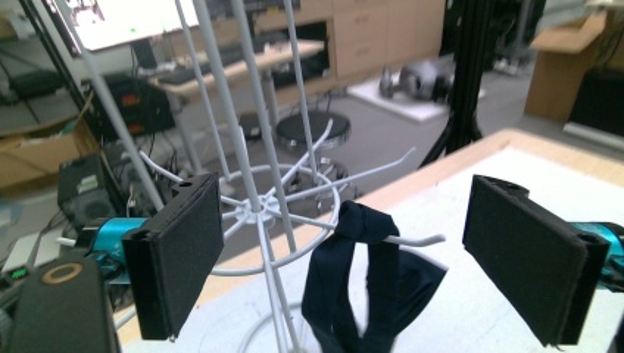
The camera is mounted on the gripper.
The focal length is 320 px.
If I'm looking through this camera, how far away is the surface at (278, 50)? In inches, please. 61.7 in
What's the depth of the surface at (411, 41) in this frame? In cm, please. 314.5 cm
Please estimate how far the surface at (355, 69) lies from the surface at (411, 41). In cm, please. 68.9 cm
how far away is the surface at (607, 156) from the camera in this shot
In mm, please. 1658 mm
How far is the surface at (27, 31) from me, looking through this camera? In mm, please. 2050 mm
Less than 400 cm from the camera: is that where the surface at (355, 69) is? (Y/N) Y
